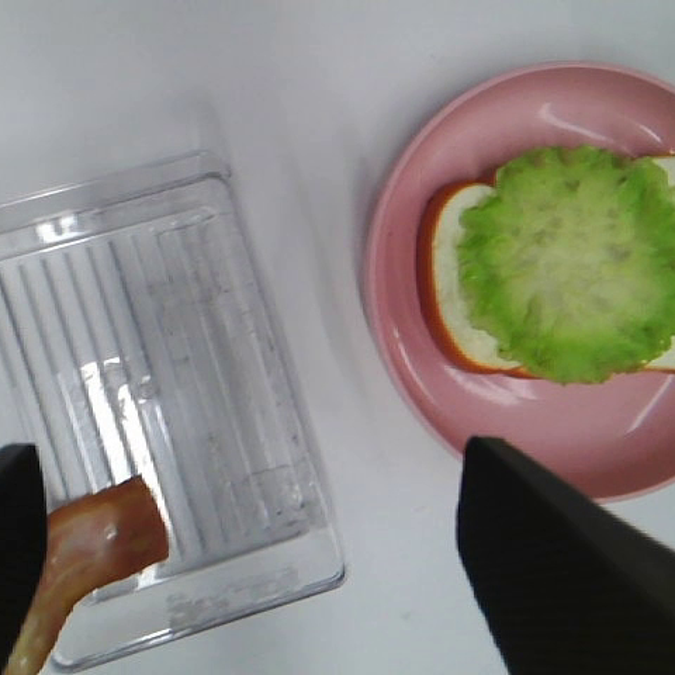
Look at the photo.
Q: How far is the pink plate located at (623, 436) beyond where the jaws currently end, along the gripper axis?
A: 20.4 cm in the pointing direction.
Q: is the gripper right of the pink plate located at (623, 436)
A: No
